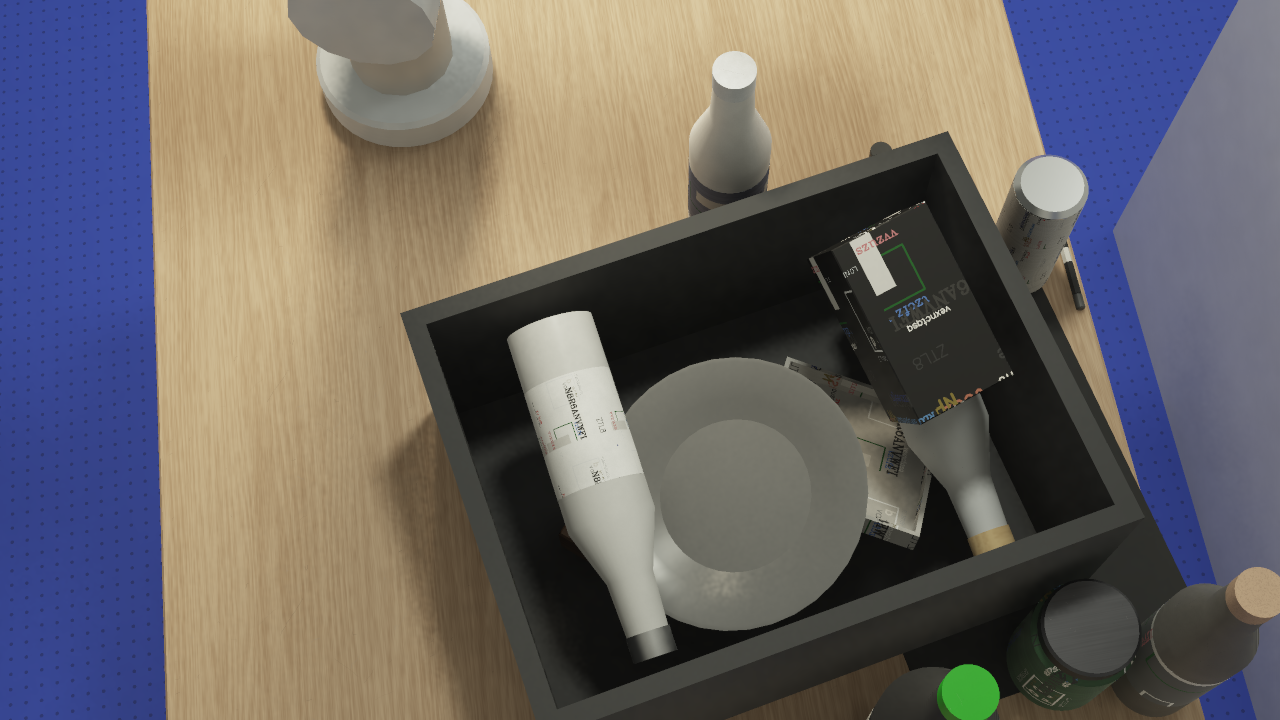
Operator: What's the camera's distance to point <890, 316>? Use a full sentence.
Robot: The depth at point <890, 316> is 101.1 cm.
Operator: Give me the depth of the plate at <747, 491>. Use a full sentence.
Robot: The depth at the plate at <747, 491> is 107.6 cm.
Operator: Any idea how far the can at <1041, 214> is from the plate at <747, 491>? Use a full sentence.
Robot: The plate at <747, 491> lies at a distance from the can at <1041, 214> of about 29.0 cm.
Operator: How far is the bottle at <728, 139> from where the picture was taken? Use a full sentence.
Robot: The depth of the bottle at <728, 139> is 111.0 cm.
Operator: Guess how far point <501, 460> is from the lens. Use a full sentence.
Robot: The depth at point <501, 460> is 119.7 cm.
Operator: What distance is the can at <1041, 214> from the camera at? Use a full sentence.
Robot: The can at <1041, 214> sits 112.4 cm from the camera.
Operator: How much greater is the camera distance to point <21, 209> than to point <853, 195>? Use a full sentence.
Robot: Compared with point <853, 195>, point <21, 209> is farther from the lens by 112.4 cm.
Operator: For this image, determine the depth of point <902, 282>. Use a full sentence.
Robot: Point <902, 282> appears at a camera distance of 101.2 cm.
